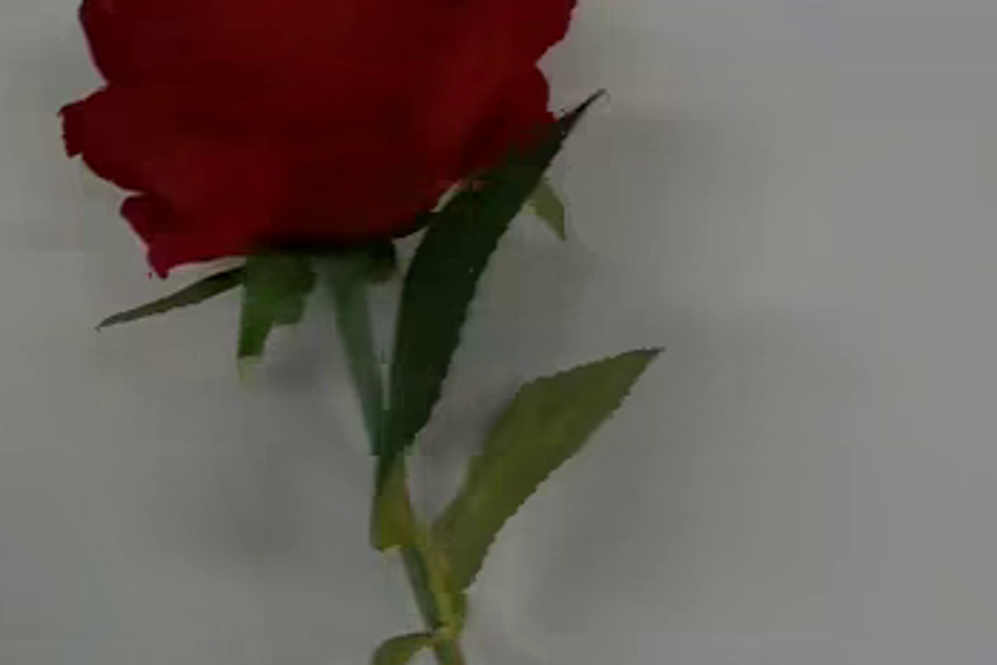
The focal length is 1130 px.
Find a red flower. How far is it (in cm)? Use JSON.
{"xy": [250, 58], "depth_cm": 16.6}
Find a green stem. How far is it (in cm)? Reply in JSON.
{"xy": [350, 302], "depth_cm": 22.8}
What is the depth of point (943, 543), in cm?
21.0
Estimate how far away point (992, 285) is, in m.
0.208
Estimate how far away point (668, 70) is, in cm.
21.7
